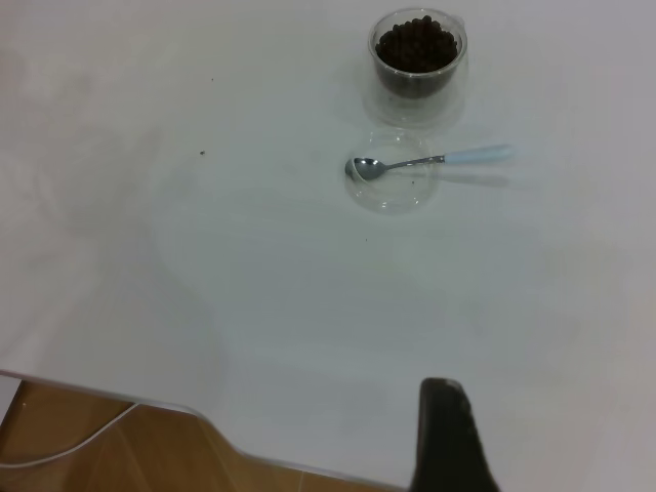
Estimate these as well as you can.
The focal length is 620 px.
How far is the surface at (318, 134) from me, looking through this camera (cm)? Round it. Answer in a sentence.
I'd estimate 61 cm.
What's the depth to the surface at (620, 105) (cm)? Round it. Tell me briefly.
About 61 cm.
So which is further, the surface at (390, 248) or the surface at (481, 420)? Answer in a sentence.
The surface at (390, 248) is the farther one.
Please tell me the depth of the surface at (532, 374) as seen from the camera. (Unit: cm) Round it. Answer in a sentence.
It's roughly 48 cm from the lens.
